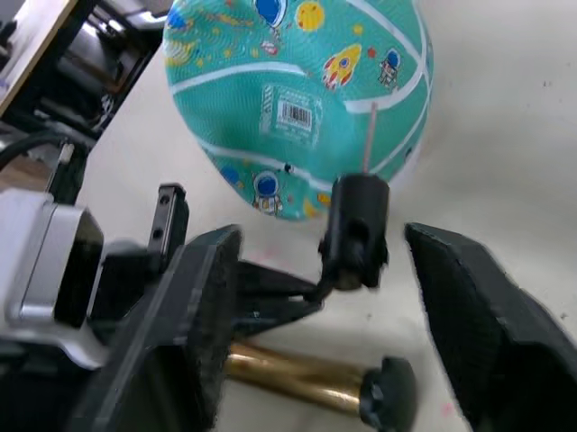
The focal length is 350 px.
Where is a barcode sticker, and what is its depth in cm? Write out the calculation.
Position in the image: (297, 116)
Endpoints: (278, 109), (311, 121)
Size in the image = √((311 - 278)² + (121 - 109)²) = 35 px
True size ≈ 2.1 cm
Distance from the camera = focal length × true size / size in the image = 350 × 2.1 / 35 = 21.0 cm
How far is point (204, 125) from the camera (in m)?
0.227
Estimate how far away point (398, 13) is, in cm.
17.1
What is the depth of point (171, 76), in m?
0.221
